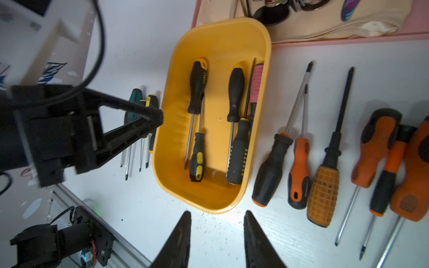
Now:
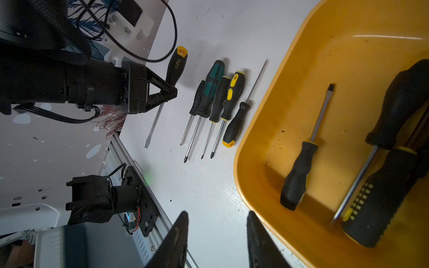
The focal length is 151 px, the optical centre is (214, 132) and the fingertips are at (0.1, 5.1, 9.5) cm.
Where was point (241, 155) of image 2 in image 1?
[157, 157]
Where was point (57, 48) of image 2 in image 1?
out of view
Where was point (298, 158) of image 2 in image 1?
[194, 145]
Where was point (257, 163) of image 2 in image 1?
[177, 160]
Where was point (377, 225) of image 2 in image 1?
[238, 168]
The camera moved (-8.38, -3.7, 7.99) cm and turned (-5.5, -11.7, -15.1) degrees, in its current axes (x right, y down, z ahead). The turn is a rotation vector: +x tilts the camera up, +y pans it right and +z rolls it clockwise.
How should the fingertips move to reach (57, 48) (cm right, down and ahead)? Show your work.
In image 1: out of view, so can't triangulate
Estimated depth ~ 14.1 cm
Right of the camera ~ -14.8 cm
Down from the camera ~ -7.4 cm
Offset = (right, down, depth) - fingertips = (-14.8, -7.4, 14.1) - (0.1, 5.1, 9.5) = (-14.9, -12.5, 4.6) cm
Between the fingers? no
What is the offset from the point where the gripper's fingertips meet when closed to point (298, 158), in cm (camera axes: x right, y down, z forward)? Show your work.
In image 1: (194, 145)
Lens distortion: small
Corrected for the turn = (194, 145) rotated by (5.5, 11.7, 15.1) degrees = (224, 129)
Parallax in x = 224 - 298 = -74 px
Pixels from centre = 224 - 214 = 10 px
Depth = (focal length * move right - pixels from centre * move ahead) / parallax = (151 * (-8.38) - 10 * 7.99) / (-74) = (-1265.38 - 79.9) / (-74) = -1345.28 / (-74) = 18.2 cm
Right of the camera ~ 10.2 cm
Down from the camera ~ 2.9 cm
Offset = (right, down, depth) - fingertips = (10.2, 2.9, 18.2) - (0.1, 5.1, 9.5) = (10.1, -2.2, 8.7) cm
Between the fingers? no
